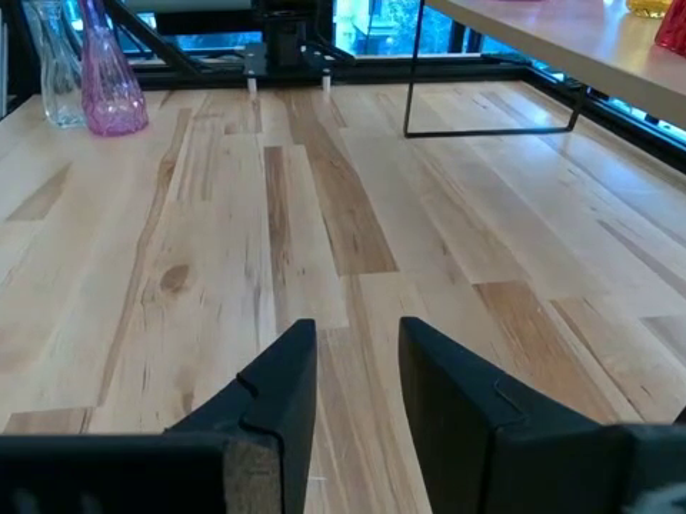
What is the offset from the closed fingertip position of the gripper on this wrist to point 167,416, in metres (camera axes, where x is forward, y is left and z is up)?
(0.112, 0.090, -0.060)

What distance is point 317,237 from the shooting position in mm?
358

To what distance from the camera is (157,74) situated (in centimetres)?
65.0

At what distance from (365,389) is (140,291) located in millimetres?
161

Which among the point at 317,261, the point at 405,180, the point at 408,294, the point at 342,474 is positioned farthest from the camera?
the point at 405,180

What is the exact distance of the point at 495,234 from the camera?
37.2 cm

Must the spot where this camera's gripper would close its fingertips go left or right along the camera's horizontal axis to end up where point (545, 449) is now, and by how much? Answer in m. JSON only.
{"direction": "right", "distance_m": 0.019}

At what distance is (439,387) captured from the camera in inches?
3.11

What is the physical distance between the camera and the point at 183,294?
0.296 m

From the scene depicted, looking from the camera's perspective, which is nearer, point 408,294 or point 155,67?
point 408,294

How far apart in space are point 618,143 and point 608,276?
0.281m

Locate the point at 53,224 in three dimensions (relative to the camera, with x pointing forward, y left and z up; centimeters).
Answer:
(35.8, 23.3, 2.6)

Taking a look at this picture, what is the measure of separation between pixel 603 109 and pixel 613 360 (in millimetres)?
438

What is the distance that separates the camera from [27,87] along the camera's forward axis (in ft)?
2.004

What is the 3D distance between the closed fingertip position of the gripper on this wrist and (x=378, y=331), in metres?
0.171

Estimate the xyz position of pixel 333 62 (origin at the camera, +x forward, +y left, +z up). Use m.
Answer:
(0.705, 0.015, 0.296)

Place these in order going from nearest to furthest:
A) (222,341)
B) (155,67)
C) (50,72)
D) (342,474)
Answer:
(342,474) → (222,341) → (50,72) → (155,67)

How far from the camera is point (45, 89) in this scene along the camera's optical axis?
1.705 ft

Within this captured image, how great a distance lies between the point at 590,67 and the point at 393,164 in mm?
250

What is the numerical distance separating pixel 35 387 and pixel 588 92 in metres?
0.680

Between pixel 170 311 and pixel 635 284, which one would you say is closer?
pixel 170 311

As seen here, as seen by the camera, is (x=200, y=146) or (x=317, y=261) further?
(x=200, y=146)

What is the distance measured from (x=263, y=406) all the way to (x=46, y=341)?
25.2 centimetres

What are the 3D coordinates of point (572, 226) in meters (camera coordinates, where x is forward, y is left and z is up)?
(0.386, -0.185, 0.025)

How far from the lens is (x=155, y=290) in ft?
0.980

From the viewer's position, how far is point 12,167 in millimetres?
438

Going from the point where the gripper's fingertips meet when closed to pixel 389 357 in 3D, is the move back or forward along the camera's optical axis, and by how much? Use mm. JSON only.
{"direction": "forward", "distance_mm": 152}
